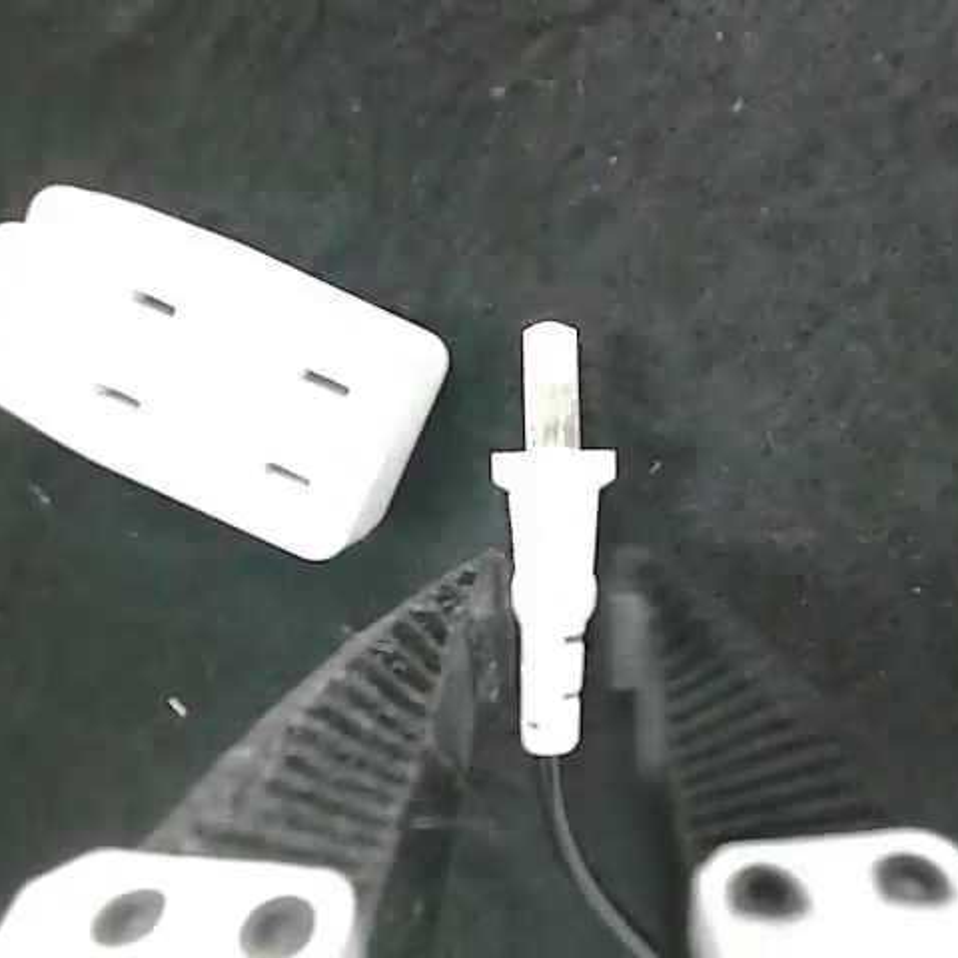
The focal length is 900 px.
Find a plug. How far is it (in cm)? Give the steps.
Pixel: (545, 579)
Edges: (553, 322), (553, 755)
Span in the image = 755 − 322 = 433 px
Physical span ≈ 5.7 cm
Depth = focal length × physical span / span in the image = 900 × 5.7 / 433 = 11.8 cm
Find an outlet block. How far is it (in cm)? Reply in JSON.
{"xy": [212, 368], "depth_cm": 10.6}
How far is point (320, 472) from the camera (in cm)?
10.7
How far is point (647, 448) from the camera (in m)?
0.126
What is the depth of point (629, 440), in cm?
12.6
